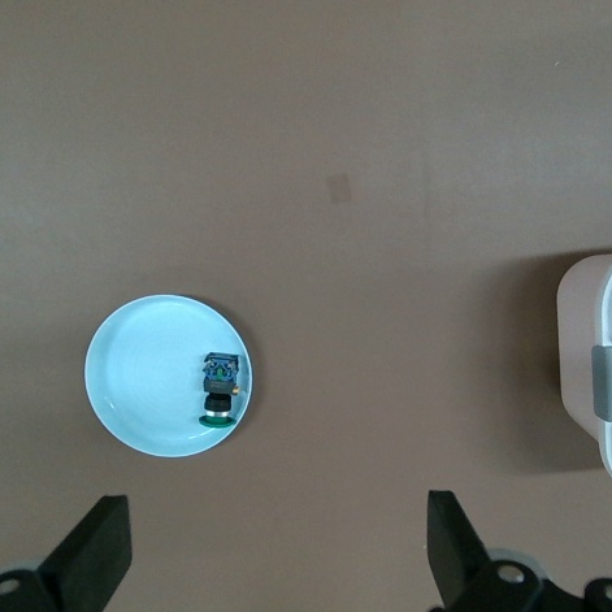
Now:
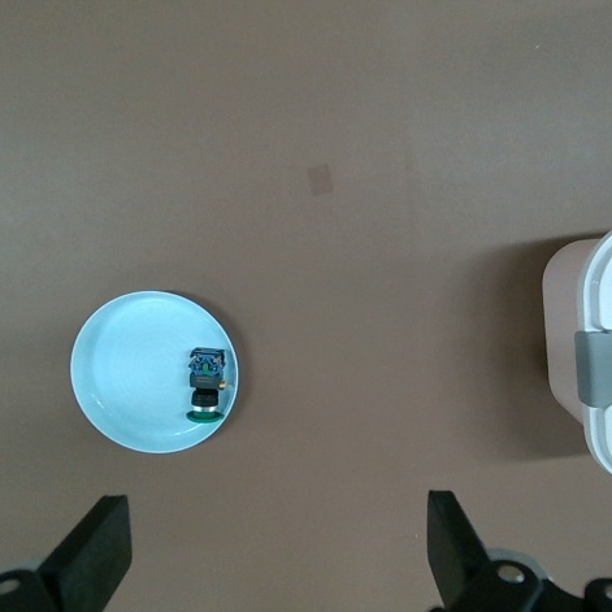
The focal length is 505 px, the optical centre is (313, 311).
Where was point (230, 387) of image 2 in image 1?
[243, 393]
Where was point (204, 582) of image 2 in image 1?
[211, 588]
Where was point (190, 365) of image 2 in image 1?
[204, 370]
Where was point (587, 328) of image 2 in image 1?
[605, 342]
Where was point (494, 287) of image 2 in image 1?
[509, 300]
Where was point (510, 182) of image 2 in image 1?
[527, 196]
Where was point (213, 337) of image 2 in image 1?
[228, 342]
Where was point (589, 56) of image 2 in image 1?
[608, 73]
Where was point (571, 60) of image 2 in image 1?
[590, 77]
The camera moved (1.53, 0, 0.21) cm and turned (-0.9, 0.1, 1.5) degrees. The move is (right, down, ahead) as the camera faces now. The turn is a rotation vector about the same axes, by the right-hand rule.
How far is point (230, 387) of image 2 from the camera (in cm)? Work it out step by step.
In image 1: (243, 393)
Lens distortion: small
With the camera's turn undone = (243, 393) rotated by (0.9, -0.1, -1.5) degrees = (244, 387)
Disparity in x = 244 − 230 = 14 px
Pixels from centre = 244 − 313 = -69 px
Depth = (focal length × move right − pixels from centre × move ahead) / disparity = (505 × 1.53 − (-69) × 0.21) / 14 = (772.65 − (-14.49)) / 14 = 787.14 / 14 = 56.2 cm
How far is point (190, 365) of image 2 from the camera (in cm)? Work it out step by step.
In image 1: (204, 370)
Lens distortion: small
With the camera's turn undone = (204, 370) rotated by (0.9, -0.1, -1.5) degrees = (205, 365)
Disparity in x = 205 − 190 = 15 px
Pixels from centre = 205 − 313 = -108 px
Depth = (focal length × move right − pixels from centre × move ahead) / disparity = (505 × 1.53 − (-108) × 0.21) / 15 = (772.65 − (-22.68)) / 15 = 795.33 / 15 = 53.0 cm
